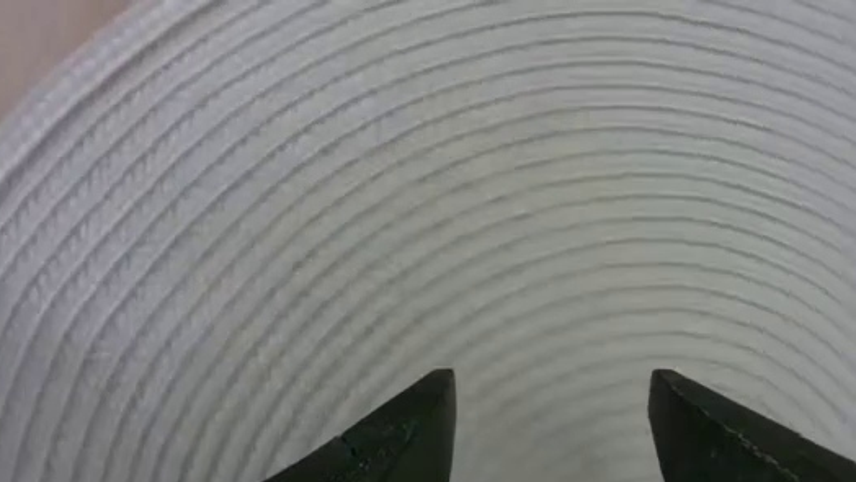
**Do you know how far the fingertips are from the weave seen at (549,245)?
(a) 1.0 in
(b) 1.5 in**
b

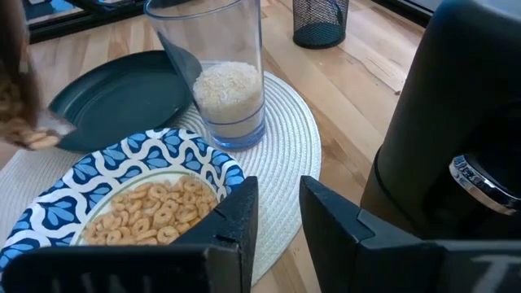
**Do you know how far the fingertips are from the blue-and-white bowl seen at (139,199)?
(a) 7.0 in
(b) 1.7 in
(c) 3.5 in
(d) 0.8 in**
a

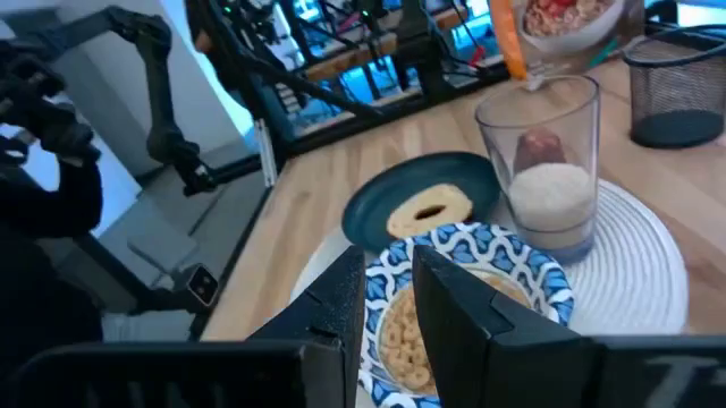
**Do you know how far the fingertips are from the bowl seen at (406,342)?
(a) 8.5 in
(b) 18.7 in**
a

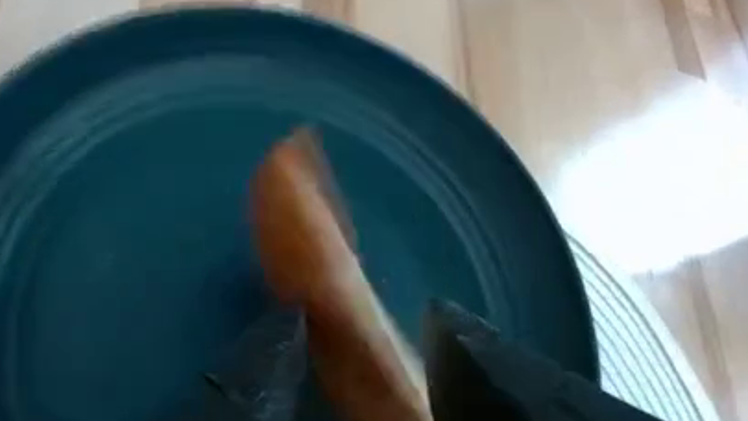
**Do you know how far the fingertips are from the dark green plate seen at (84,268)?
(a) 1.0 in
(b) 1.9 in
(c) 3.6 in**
c

